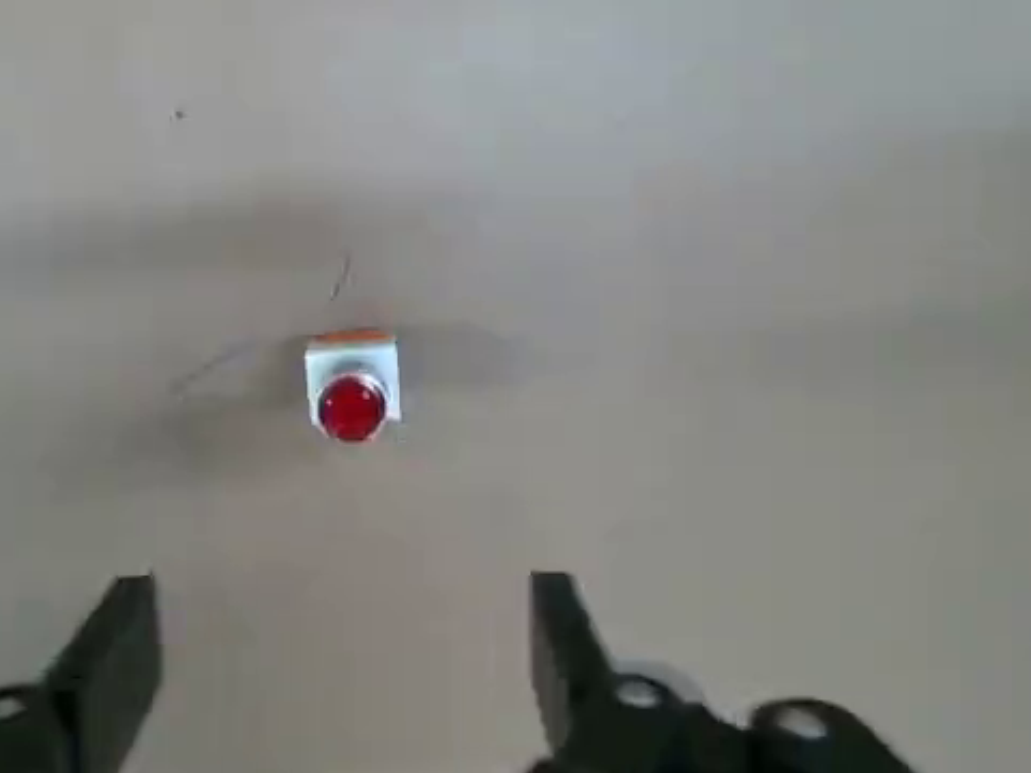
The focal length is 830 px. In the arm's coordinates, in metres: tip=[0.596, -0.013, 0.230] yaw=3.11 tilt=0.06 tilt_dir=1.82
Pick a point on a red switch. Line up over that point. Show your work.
Red switch: pixel (355, 406)
Going straight down, the gripper lands at: (367, 378)
Gap right in the picture ~ -0.005 m
Gap up in the picture ~ -0.008 m
Picture right, in the arm's axes = (cos(yaw), sin(yaw)) = (cos(3.11), sin(3.11)) = (-1.000, 0.032)
Picture up, in the arm's axes = (-sin(yaw), cos(yaw)) = (-0.032, -1.000)
Move = gap right * picture right + gap up * picture up = -0.005 * (-1.000, 0.032) + (-0.008) * (-0.032, -1.000) = (0.005, 0.008) m
Target = tip + move = (0.596, -0.013) + (0.005, 0.008) = (0.601, -0.005) m
Distance to move = sqrt(0.005**2 + 0.008**2) = 0.009 m
Lined up before moving (within 0.02 m)? 0.009 < 0.02, so yes
